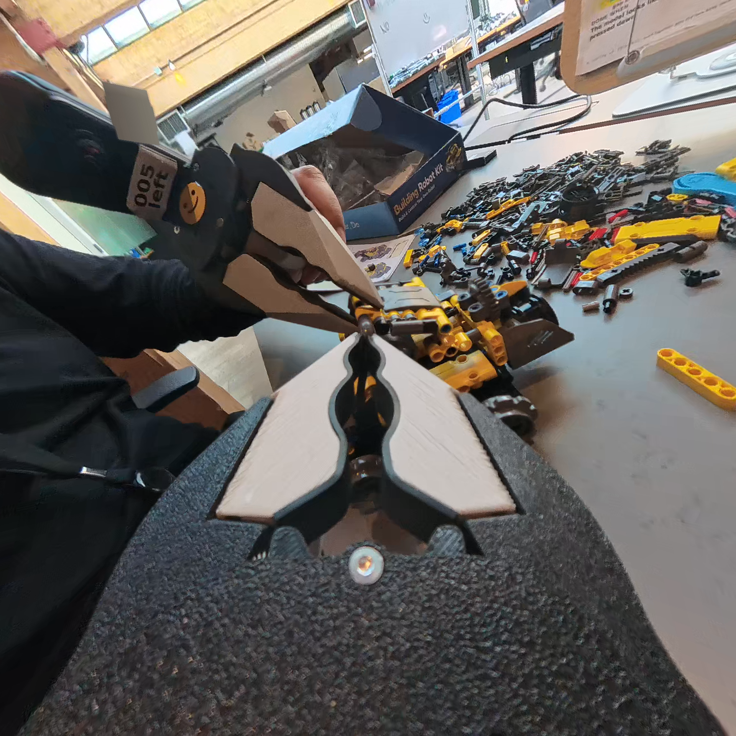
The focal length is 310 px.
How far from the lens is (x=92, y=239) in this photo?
13.948ft

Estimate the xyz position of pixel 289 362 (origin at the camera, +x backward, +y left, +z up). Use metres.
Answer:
(-0.367, 0.093, 0.007)

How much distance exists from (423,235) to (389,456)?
16.77 inches

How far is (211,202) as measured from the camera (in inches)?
7.51

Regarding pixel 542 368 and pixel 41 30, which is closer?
pixel 542 368

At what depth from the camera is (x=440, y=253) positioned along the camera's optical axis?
14.69 inches

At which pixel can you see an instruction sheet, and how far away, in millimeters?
(378,257), 469 millimeters

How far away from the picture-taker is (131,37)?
475.1 centimetres

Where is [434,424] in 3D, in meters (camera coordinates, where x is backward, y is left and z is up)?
(-0.086, -0.019, -0.016)

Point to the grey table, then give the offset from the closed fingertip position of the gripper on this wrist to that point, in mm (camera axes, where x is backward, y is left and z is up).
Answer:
(637, 458), offset (5, -130, -57)

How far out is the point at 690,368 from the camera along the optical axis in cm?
15.8

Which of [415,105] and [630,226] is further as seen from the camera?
[415,105]

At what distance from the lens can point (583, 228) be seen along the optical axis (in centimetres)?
28.1

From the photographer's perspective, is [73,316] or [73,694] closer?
[73,694]

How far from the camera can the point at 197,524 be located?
0.061m

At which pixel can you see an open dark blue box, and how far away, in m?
(398, 167), 0.535 m

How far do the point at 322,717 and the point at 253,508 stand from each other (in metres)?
0.035

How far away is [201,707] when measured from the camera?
0.038 metres

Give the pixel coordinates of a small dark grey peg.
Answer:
(365, 327)

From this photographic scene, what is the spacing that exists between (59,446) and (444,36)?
3.832 metres

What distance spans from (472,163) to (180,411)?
3.529 ft
